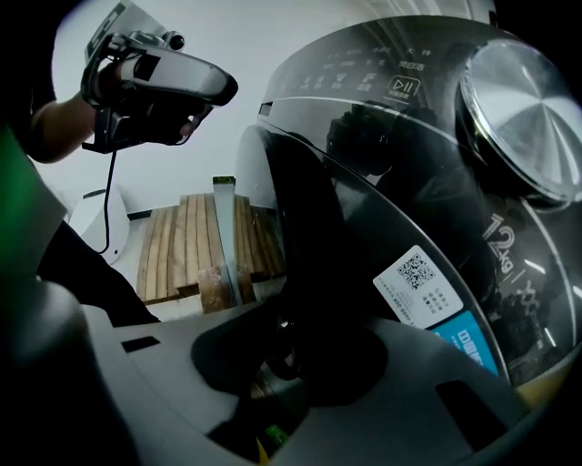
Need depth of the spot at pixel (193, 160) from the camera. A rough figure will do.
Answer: ~40 in.
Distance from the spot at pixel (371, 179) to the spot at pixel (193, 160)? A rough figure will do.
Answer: ~58 in.
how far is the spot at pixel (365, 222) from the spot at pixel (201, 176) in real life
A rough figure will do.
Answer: ~59 in.
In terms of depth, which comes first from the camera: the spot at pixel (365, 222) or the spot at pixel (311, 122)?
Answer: The spot at pixel (365, 222).
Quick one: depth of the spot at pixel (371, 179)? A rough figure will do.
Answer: ~3 in.
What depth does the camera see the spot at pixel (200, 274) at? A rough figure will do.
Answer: ~26 in.
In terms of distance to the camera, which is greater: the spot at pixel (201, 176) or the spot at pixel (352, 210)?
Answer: The spot at pixel (201, 176).
